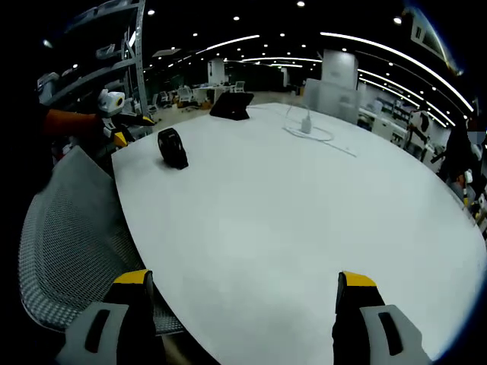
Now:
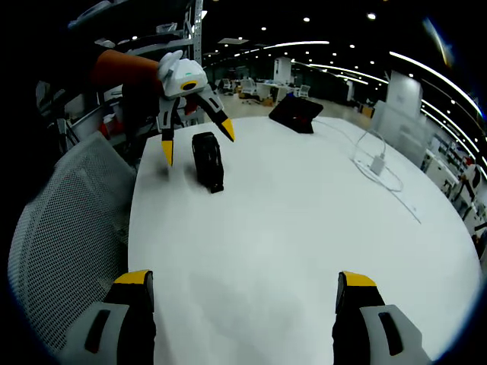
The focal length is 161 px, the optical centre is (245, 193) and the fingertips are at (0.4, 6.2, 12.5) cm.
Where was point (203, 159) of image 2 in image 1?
[170, 146]
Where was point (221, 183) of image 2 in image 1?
[185, 162]
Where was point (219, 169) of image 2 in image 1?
[182, 153]
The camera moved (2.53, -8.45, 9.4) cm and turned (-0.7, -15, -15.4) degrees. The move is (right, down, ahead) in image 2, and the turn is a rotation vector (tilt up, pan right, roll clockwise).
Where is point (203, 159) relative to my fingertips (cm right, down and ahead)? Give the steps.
Same point in image 1: (170, 146)
Lens distortion: too large to triangulate
Depth by eye ≈ 26.9 cm
Right of the camera ≈ -7.2 cm
Down from the camera ≈ -6.0 cm
From the fingertips = (right, down, depth) − fingertips = (-7.2, -6.0, 26.9) − (0.4, 6.2, 12.5) = (-7.6, -12.2, 14.4) cm
Would the fingertips close on that exact spot? no
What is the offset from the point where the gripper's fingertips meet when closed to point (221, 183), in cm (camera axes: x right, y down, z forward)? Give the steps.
Same point in image 1: (185, 162)
Lens distortion: too large to triangulate
Depth by eye ≈ 29.0 cm
Right of the camera = (x − centre x) × depth / focal length = (221 − 245) × 29.0 / 161 = -4.3 cm
Down from the camera = (y − centre y) × depth / focal length = (183 − 193) × 29.0 / 161 = -1.8 cm
From the fingertips = (right, down, depth) − fingertips = (-4.3, -1.8, 29.0) − (0.4, 6.2, 12.5) = (-4.7, -8.0, 16.5) cm
Would the fingertips close on that exact spot? no
